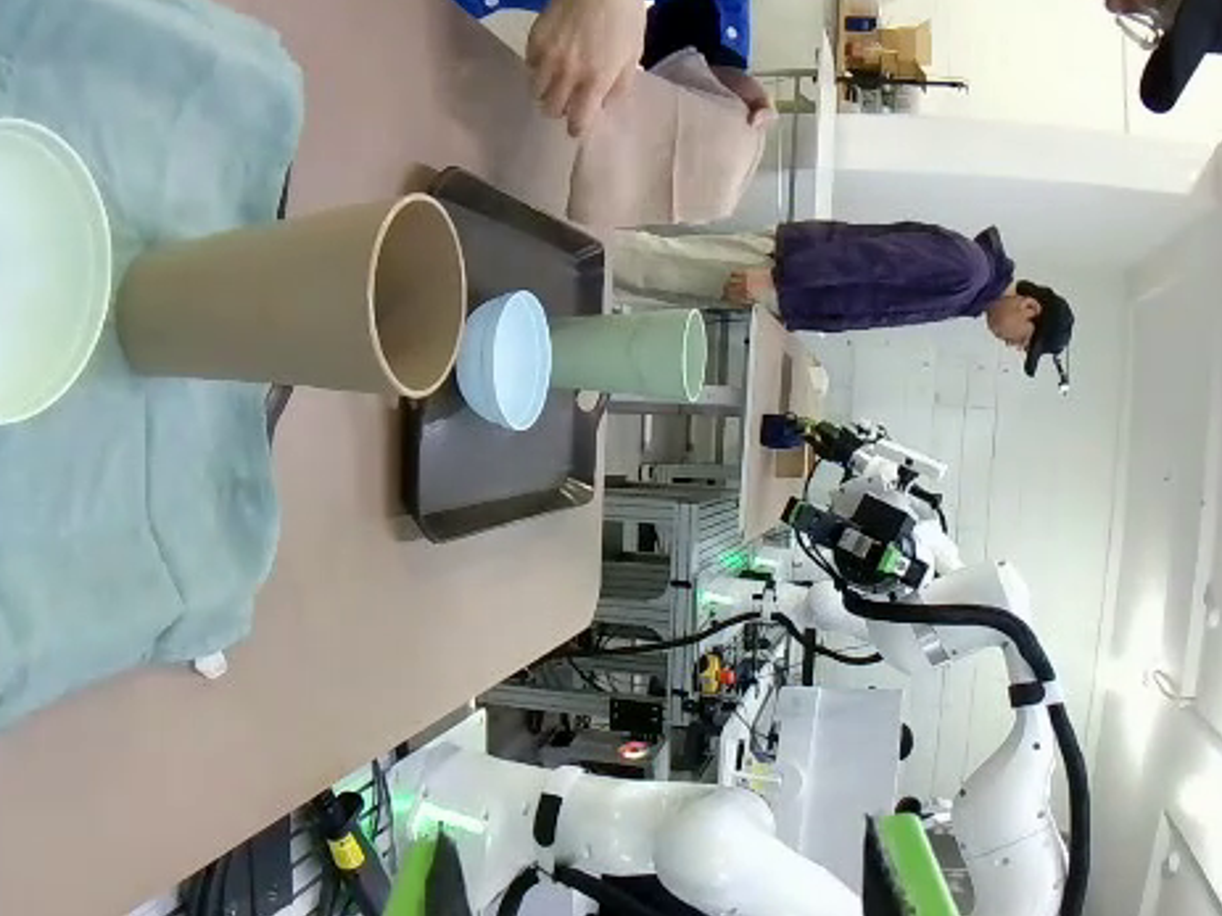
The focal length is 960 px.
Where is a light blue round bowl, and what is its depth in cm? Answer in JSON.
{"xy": [508, 336], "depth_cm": 72.4}
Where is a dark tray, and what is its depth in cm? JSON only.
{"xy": [473, 476], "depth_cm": 80.6}
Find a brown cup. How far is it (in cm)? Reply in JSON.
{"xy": [344, 302], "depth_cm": 34.6}
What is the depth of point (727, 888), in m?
0.92
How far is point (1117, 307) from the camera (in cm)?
521.3
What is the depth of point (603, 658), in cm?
277.6
